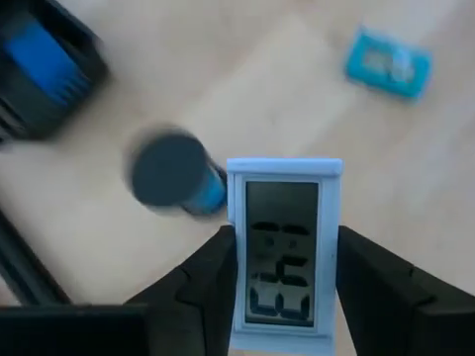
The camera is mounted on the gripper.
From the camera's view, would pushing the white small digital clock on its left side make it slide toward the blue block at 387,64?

Yes

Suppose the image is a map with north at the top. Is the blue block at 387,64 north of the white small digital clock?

Yes

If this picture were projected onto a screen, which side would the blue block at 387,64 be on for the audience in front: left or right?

Right

